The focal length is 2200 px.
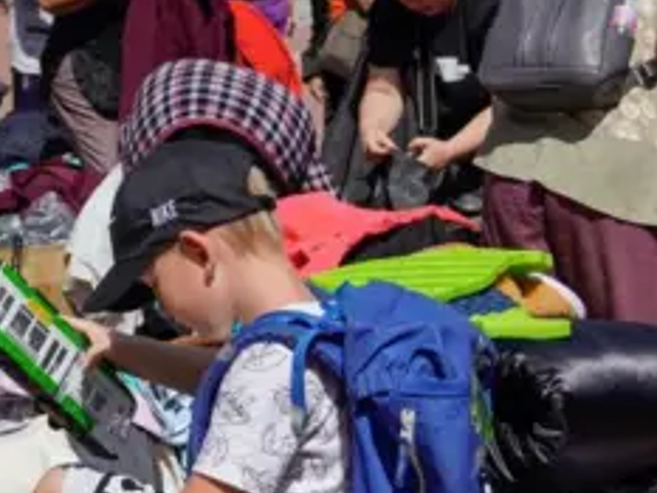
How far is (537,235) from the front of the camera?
608 centimetres

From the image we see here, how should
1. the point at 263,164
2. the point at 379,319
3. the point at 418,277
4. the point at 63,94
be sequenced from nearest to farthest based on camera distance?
1. the point at 379,319
2. the point at 263,164
3. the point at 418,277
4. the point at 63,94

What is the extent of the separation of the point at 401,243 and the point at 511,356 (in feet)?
5.16

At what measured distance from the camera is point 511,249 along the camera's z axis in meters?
6.04

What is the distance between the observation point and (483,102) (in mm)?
6883

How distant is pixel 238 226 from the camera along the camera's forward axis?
12.3ft

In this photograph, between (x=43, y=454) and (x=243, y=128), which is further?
(x=43, y=454)

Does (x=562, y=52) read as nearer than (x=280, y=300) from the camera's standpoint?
No

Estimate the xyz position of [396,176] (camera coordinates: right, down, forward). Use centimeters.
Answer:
(21, -22, 682)

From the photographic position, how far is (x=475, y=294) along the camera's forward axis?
523 centimetres

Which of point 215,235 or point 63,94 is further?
point 63,94

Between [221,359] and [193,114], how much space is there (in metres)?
0.82

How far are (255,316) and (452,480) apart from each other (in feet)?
1.51

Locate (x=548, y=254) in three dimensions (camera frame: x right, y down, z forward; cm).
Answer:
(57, 2, 576)

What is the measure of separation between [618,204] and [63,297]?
7.24ft

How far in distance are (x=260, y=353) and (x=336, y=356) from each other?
124mm

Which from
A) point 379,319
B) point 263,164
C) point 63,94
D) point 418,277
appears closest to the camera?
point 379,319

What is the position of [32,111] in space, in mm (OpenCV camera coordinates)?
(-1397, -638, 10397)

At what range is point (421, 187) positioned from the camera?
6814 millimetres

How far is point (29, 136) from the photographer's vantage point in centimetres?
976

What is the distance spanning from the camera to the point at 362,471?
3580mm

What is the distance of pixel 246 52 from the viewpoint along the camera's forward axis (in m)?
8.32

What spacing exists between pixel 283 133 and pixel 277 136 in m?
0.03
